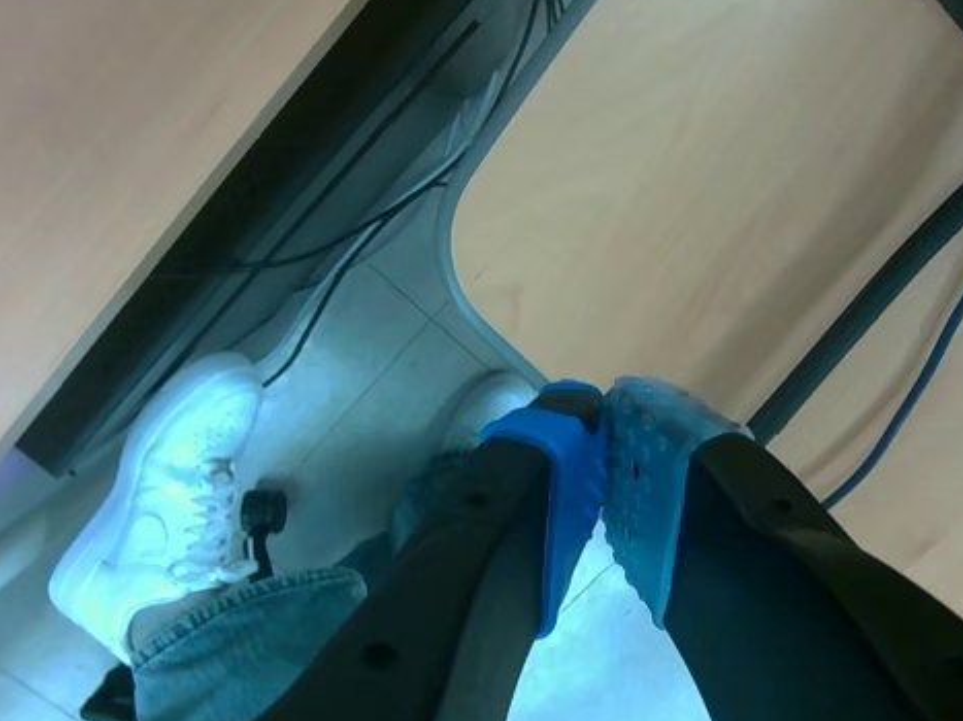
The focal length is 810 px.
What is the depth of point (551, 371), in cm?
39.3
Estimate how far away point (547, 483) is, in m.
0.102
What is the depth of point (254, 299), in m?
0.699
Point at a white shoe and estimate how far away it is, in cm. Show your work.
Location: (163, 538)
Opposite edges: (111, 650), (259, 376)
Size in the image = sqrt((259 - 111)^2 + (650 - 376)^2) = 311 px
Actual size ≈ 25.3 cm
Distance from the camera = focal length * actual size / size in the image = 810 * 25.3 / 311 = 65.9 cm
